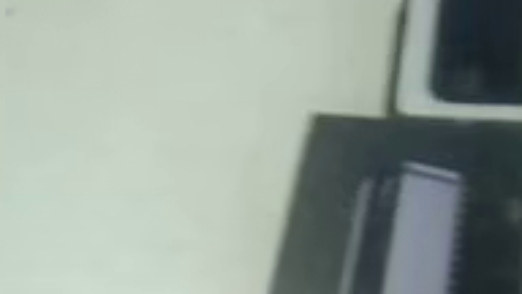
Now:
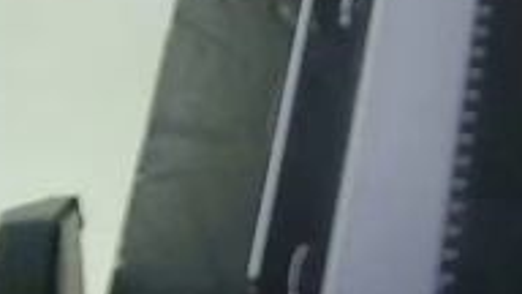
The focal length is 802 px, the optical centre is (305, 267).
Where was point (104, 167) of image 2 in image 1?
[197, 118]
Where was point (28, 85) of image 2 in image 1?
[115, 59]
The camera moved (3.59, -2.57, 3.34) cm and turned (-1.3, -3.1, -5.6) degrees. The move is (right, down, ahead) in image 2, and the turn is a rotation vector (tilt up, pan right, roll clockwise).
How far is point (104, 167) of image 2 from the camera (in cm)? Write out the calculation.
In image 1: (197, 118)
Lens distortion: small
Corrected for the turn = (197, 118) rotated by (1.3, 3.1, 5.6) degrees = (256, 92)
Shift in x = 256 - 104 = 152 px
Pixels from centre = 256 - 305 = -49 px
Depth = (focal length · move right - pixels from centre · move ahead) / shift = (802 · 3.59 - (-49) · 3.34) / 152 = (2879.18 - (-163.66)) / 152 = 3042.84 / 152 = 20.0 cm
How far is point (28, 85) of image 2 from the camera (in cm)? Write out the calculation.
In image 1: (115, 59)
Lens distortion: small
Corrected for the turn = (115, 59) rotated by (1.3, 3.1, 5.6) degrees = (181, 26)
Shift in x = 181 - 28 = 153 px
Pixels from centre = 181 - 305 = -124 px
Depth = (focal length · move right - pixels from centre · move ahead) / shift = (802 · 3.59 - (-124) · 3.34) / 153 = (2879.18 - (-414.16)) / 153 = 3293.34 / 153 = 21.5 cm
